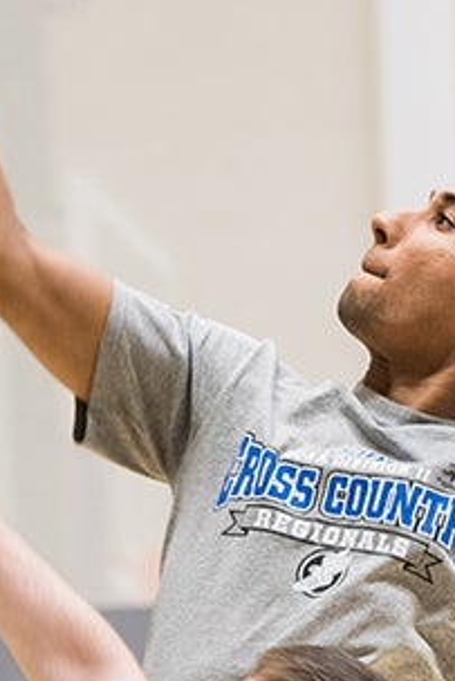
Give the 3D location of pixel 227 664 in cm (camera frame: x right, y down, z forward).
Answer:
(0, 37, 582)

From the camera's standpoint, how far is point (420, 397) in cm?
641

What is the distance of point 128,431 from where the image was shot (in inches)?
251

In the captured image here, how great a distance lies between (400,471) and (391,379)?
1.49 ft

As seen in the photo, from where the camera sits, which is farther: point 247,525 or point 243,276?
point 243,276

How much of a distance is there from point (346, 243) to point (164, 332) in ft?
16.3

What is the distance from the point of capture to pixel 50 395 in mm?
11139

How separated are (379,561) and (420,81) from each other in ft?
18.0

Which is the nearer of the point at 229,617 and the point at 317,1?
the point at 229,617

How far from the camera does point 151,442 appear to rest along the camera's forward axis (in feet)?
20.9

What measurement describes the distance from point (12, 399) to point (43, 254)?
4.85m

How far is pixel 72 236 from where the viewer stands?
11.2 metres

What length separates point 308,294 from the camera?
11.2 meters

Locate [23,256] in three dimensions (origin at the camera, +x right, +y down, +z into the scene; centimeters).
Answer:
(-25, -10, 624)

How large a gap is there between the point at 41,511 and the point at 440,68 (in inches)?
52.6

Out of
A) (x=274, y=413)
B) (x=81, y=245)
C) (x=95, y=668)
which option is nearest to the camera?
(x=95, y=668)

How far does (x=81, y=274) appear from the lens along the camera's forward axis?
6.33 metres

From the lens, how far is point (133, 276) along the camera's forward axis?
11.2m

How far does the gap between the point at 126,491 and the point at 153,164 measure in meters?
0.78

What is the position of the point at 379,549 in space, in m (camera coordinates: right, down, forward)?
(0.17, 0.24, 5.90)

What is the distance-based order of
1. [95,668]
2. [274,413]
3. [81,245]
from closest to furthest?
[95,668], [274,413], [81,245]

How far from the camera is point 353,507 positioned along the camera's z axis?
235 inches

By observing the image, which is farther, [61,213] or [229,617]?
[61,213]
